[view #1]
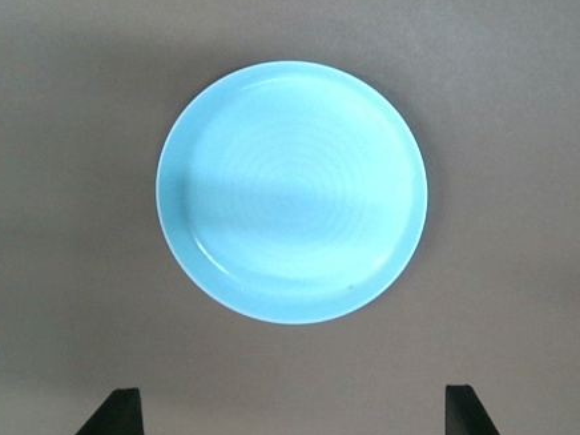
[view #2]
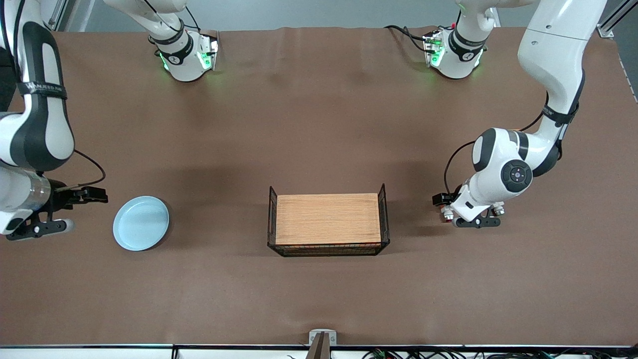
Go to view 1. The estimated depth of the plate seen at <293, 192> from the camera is 0.370 m.
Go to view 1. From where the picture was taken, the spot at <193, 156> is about 0.367 m away.
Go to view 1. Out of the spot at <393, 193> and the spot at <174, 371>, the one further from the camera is the spot at <174, 371>.
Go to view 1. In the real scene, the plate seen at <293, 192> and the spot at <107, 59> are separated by 0.156 m, point to point.
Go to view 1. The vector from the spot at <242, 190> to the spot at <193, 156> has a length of 0.042 m.
